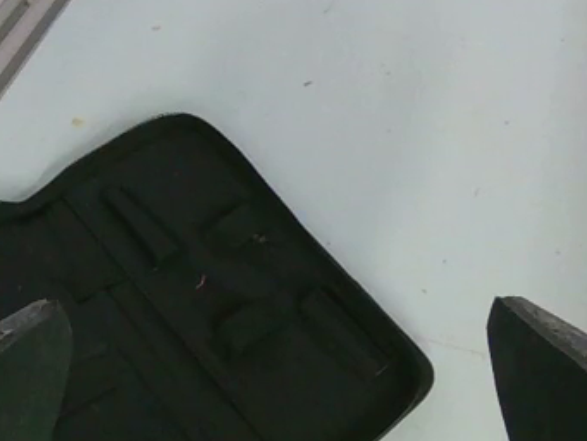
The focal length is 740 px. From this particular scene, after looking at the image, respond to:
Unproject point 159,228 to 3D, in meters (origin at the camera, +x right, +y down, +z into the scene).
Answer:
(-0.075, 0.004, 0.409)

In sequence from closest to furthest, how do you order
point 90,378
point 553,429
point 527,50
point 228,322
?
point 553,429 → point 90,378 → point 228,322 → point 527,50

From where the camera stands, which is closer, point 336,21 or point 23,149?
point 23,149

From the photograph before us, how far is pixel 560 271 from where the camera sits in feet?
1.47

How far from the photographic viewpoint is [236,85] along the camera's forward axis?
483 millimetres

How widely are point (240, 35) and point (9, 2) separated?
177mm

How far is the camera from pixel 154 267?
39.7 centimetres

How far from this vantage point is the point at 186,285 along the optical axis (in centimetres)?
39.5

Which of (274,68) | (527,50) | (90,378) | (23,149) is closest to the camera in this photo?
(90,378)

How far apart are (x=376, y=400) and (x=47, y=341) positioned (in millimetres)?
265

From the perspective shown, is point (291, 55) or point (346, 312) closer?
point (346, 312)

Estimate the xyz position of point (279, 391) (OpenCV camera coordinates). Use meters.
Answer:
(-0.007, 0.086, 0.373)

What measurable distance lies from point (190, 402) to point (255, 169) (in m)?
0.14

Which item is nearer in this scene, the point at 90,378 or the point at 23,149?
the point at 90,378

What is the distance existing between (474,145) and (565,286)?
0.358ft

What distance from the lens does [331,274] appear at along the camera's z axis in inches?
16.00

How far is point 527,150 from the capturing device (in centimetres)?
49.4

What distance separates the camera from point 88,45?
481 mm

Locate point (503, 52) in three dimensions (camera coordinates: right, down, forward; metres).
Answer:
(0.152, -0.122, 0.540)

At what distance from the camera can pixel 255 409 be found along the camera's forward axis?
366 millimetres

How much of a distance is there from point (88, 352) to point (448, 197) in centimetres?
23.4

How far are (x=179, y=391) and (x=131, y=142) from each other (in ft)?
0.51

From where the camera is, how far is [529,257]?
1.470ft
